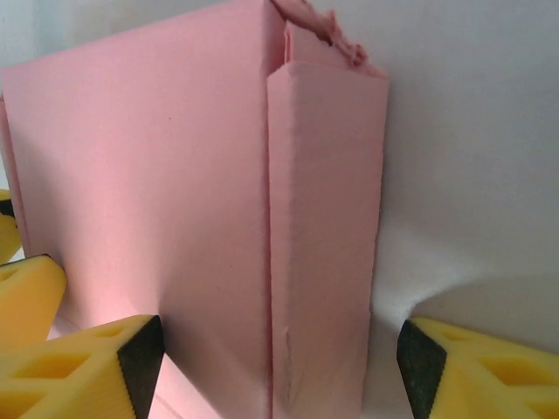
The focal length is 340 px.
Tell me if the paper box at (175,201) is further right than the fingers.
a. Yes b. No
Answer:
b
